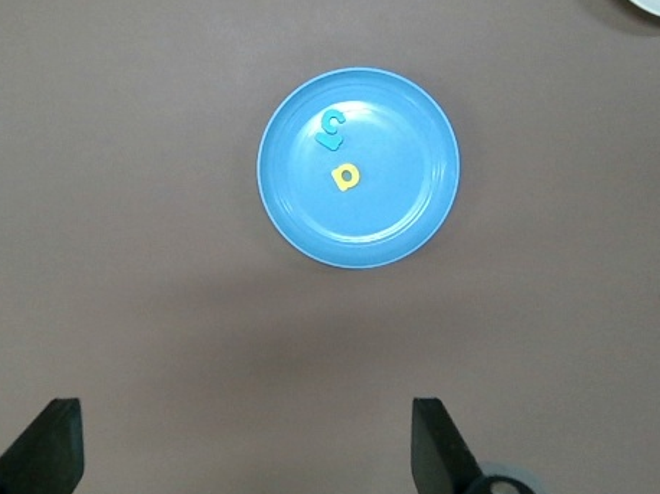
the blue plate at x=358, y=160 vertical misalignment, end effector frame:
6.6 cm up.
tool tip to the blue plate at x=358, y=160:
42.2 cm.
